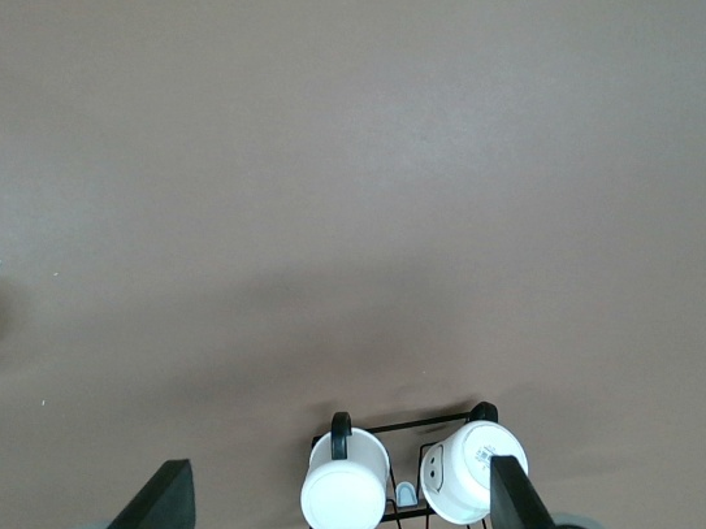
the spot at pixel <129, 524> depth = 115 millimetres
the spot at pixel <362, 507> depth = 502 millimetres
the spot at pixel <477, 150> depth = 590 millimetres
the spot at pixel <557, 68> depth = 571 millimetres
the spot at pixel <583, 99> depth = 575 millimetres
the spot at pixel <670, 74> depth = 566 millimetres
Distance (the spot at pixel <557, 68>, the spot at pixel <129, 524>) = 609 millimetres
